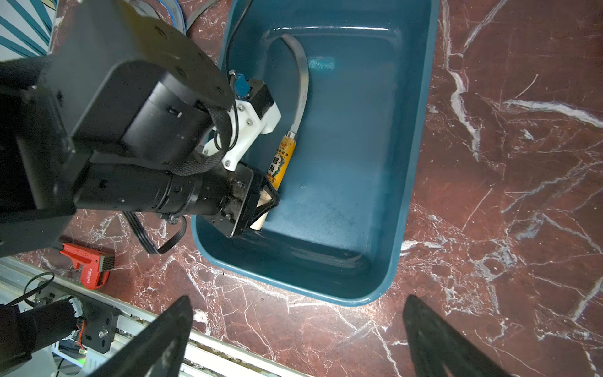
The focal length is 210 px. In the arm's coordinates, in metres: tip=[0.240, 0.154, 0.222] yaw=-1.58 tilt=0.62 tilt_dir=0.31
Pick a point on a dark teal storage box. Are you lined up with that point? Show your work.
Dark teal storage box: at (323, 250)
Spot straight below the gripper: (330, 243)
Error right in the image ≈ -0.009 m
Error up in the image ≈ -0.009 m
Image right, in the arm's axes = (cos(yaw), sin(yaw)) = (cos(-1.58), sin(-1.58)) = (-0.009, -1.000)
Image up, in the arm's axes = (-sin(yaw), cos(yaw)) = (1.000, -0.009)
Move = error right × image right + error up × image up = -0.009 × (-0.009, -1.000) + (-0.009) × (1.000, -0.009) = (-0.009, 0.009) m
New position = tip + move = (0.240, 0.154) + (-0.009, 0.009) = (0.231, 0.163) m
Distance to move = √((-0.009)² + 0.009²) = 0.013 m
Lined up (within 0.02 m)? 0.013 < 0.02, so yes
